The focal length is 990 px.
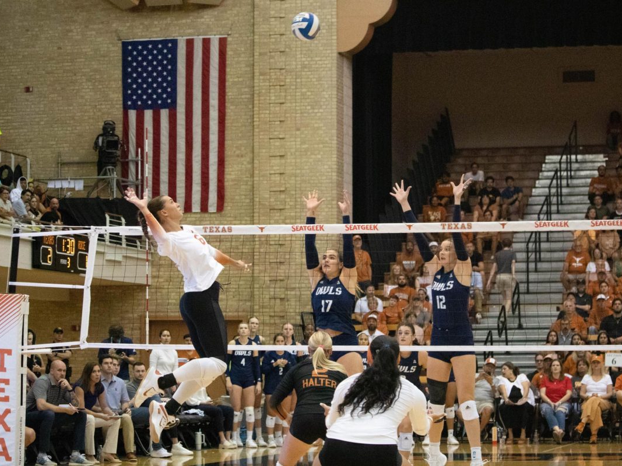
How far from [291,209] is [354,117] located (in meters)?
3.15

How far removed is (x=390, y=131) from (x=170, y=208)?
18409 millimetres

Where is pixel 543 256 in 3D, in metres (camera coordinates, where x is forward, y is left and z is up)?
(22.71, -5.31, -0.53)

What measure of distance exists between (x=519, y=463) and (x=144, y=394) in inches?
227

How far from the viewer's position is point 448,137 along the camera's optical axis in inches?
1113

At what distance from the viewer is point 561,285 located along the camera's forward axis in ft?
68.6

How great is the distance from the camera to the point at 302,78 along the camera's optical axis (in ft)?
71.4

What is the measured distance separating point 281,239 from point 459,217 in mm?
10796

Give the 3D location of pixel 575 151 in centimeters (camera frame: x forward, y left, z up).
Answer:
(2712, -723, 224)

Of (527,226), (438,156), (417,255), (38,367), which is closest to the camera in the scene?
(527,226)

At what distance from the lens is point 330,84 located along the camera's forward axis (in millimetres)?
21629

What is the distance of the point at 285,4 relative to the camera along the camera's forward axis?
71.8 feet

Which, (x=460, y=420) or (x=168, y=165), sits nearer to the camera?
(x=460, y=420)

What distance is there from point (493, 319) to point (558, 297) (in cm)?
139

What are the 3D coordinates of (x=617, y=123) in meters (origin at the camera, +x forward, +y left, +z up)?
(27.69, -8.55, 3.05)

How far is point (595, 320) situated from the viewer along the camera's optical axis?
1810 cm

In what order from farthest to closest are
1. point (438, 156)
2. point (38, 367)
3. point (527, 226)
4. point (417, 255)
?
point (438, 156) > point (417, 255) > point (38, 367) > point (527, 226)

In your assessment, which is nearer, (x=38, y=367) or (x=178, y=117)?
(x=38, y=367)

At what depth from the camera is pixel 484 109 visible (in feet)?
94.4

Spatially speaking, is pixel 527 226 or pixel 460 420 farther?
pixel 460 420

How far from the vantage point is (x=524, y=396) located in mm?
16511

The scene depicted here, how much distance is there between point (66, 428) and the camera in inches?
534

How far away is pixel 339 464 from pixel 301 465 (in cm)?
661
